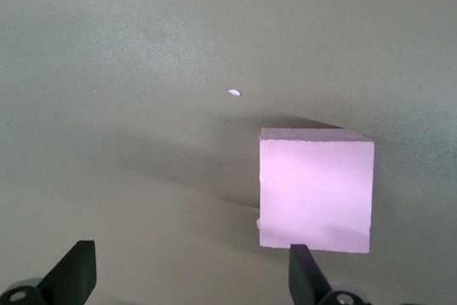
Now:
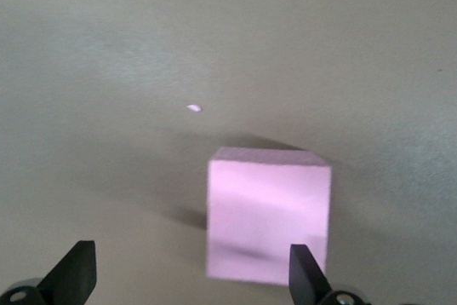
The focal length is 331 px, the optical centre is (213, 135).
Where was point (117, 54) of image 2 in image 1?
[159, 45]
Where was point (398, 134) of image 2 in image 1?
[433, 108]
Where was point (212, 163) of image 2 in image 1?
[262, 142]
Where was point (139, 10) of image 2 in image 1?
[177, 1]
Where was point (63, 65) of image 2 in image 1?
[107, 57]
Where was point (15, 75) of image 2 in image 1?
[63, 69]
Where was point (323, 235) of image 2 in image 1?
[369, 204]
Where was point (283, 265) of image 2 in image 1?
[331, 234]
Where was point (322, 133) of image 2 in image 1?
[358, 111]
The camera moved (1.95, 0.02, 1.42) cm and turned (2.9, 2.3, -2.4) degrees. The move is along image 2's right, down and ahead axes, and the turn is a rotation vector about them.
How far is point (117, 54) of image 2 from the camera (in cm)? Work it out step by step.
In image 1: (159, 45)
Lens distortion: small
Corrected for the turn = (159, 45) rotated by (-2.9, -2.3, 2.4) degrees = (149, 60)
Parallax in x = 149 - 117 = 32 px
Pixels from centre = 149 - 213 = -64 px
Depth = (focal length * move right - pixels from centre * move ahead) / parallax = (331 * 1.95 - (-64) * 1.42) / 32 = (645.45 - (-90.88)) / 32 = 736.33 / 32 = 23.0 cm
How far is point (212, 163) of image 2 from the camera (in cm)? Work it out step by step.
In image 1: (262, 142)
Lens distortion: small
Corrected for the turn = (262, 142) rotated by (-2.9, -2.3, 2.4) degrees = (248, 160)
Parallax in x = 248 - 212 = 36 px
Pixels from centre = 248 - 213 = 35 px
Depth = (focal length * move right - pixels from centre * move ahead) / parallax = (331 * 1.95 - 35 * 1.42) / 36 = (645.45 - 49.7) / 36 = 595.75 / 36 = 16.5 cm
